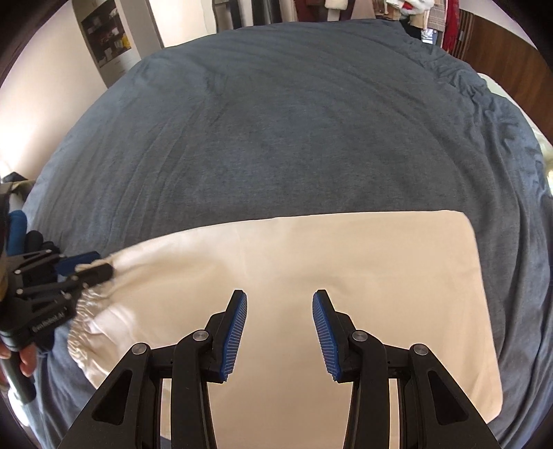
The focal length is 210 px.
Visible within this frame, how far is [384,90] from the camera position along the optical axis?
0.970ft

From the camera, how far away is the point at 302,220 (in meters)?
0.18

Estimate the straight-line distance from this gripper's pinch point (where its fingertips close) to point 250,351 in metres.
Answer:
0.06

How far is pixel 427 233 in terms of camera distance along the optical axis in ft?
0.54

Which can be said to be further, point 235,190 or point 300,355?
point 235,190

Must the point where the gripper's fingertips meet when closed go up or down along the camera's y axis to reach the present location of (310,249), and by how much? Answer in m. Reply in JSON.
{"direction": "up", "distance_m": 0.026}

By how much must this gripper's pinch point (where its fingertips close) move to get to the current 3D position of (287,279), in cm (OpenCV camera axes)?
(0.5, -0.3, 3.7)

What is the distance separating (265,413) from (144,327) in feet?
0.41

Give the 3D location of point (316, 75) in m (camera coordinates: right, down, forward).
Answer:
(0.070, -0.313, 0.324)

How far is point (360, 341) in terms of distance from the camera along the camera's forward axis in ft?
0.23

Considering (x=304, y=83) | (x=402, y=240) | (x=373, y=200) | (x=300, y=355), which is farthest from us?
(x=304, y=83)

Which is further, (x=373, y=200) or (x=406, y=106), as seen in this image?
(x=406, y=106)

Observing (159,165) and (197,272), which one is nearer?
(197,272)

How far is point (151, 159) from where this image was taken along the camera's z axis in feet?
0.82

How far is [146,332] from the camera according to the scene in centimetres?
14.9

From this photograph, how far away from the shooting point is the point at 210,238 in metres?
0.18

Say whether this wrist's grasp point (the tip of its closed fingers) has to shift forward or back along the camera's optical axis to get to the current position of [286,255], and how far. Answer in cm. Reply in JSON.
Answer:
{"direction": "forward", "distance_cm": 4.5}

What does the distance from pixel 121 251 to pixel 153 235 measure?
0.04 m

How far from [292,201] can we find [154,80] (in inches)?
25.07

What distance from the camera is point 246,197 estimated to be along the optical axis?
0.21m

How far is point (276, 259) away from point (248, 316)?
51mm

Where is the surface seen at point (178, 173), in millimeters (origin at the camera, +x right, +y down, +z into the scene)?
(-122, -76, 230)

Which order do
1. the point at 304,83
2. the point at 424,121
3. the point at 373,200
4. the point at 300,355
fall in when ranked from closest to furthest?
the point at 300,355 → the point at 373,200 → the point at 424,121 → the point at 304,83

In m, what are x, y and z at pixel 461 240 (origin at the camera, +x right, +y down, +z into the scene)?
(0.179, 0.003, 0.155)

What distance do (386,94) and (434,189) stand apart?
22.1 cm

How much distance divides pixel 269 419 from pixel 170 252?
0.16m

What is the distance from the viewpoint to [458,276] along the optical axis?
14.8cm
